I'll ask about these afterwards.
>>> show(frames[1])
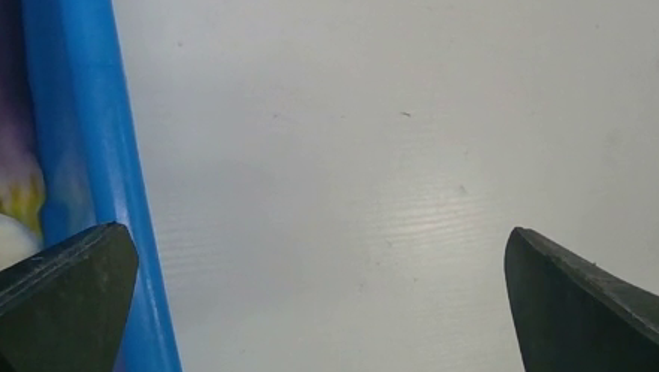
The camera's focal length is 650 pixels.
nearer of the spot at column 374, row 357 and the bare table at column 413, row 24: spot at column 374, row 357
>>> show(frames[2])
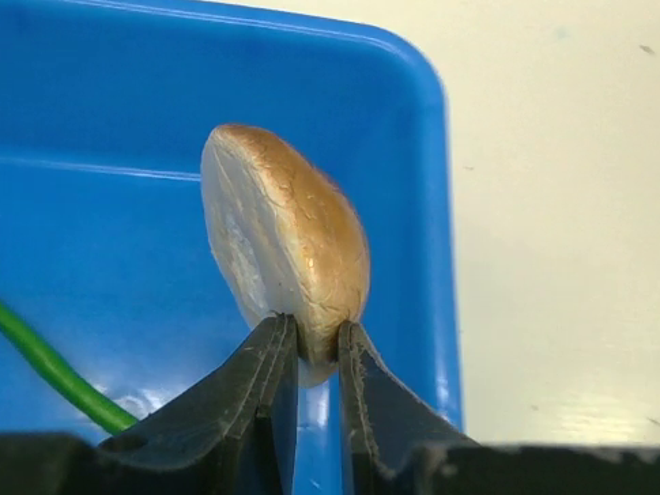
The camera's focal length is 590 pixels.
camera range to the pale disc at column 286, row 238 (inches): 5.3
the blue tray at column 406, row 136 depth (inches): 12.0
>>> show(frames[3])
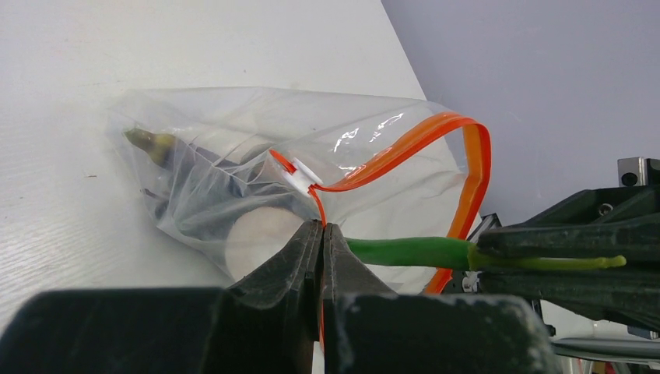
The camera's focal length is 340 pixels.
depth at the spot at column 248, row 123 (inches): 15.2
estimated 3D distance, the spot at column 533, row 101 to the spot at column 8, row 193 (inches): 28.8
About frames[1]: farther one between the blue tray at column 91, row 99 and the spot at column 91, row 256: blue tray at column 91, row 99
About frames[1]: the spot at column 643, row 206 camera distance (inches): 19.2
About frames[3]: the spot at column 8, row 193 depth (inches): 9.7
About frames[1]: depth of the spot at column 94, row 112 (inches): 8.8
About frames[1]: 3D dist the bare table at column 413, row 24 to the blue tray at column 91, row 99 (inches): 10.8
